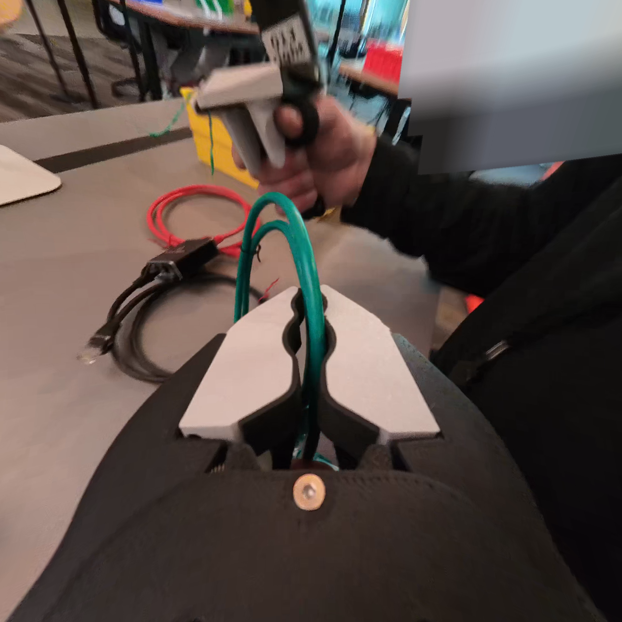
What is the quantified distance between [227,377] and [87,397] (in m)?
0.20

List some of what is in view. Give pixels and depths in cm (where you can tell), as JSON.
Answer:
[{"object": "loose black plug", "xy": [90, 350], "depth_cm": 20.5}, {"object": "coiled green ethernet cord", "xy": [311, 270]}, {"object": "tie", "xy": [211, 144]}, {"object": "black switch", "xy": [184, 254], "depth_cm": 27.1}, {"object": "coiled red cord", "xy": [199, 208]}, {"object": "grey table", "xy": [67, 270], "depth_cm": 27.7}]

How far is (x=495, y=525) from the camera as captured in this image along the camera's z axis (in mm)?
45

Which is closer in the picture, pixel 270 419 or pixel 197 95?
pixel 270 419

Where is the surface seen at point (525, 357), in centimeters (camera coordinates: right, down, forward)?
(16.5, 3.6, 20.1)

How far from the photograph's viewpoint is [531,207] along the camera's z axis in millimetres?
292

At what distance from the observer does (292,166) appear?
234 mm

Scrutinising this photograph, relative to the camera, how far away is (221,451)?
6.0 centimetres

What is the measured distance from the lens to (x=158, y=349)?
0.24 m

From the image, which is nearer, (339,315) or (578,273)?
(339,315)

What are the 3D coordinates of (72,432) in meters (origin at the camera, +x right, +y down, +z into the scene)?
(-0.174, 0.089, 0.190)

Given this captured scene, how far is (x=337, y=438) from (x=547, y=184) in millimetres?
374

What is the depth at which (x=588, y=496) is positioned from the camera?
0.14 m

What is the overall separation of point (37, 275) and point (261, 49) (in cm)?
349.8

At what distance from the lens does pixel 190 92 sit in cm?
41.5

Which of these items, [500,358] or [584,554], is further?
[500,358]

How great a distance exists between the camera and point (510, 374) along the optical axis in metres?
0.21

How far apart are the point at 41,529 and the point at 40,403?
8.5 centimetres
